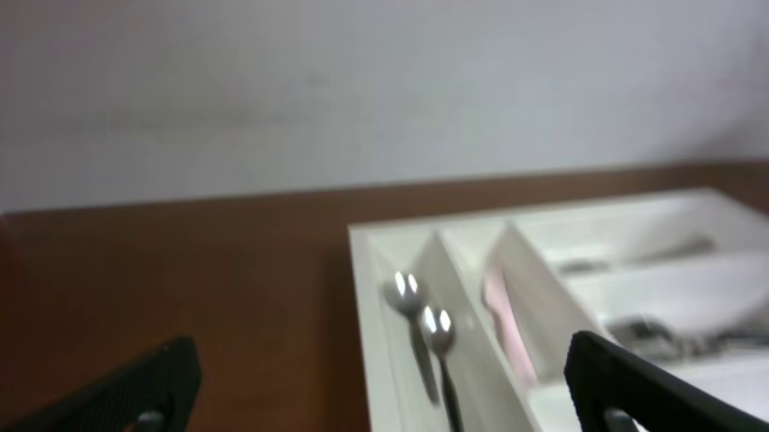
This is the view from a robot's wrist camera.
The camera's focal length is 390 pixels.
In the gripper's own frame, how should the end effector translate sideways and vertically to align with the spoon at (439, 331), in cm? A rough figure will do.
4 to the right, then 16 down
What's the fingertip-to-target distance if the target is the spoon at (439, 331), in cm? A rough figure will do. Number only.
24
